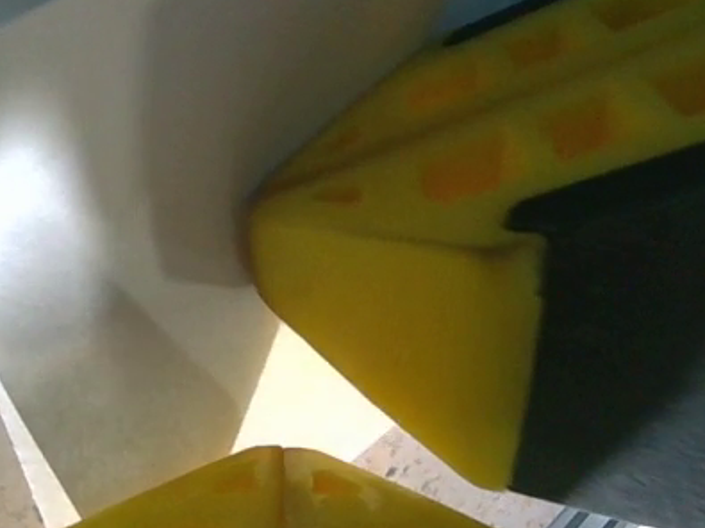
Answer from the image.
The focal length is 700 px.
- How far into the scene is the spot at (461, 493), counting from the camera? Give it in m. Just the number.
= 0.169
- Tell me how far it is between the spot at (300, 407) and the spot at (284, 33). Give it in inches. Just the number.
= 2.3
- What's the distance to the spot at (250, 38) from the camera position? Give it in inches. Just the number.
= 3.2
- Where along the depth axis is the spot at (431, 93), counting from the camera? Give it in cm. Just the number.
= 8.9
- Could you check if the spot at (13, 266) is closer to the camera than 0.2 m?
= yes
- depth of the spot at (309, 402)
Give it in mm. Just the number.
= 112
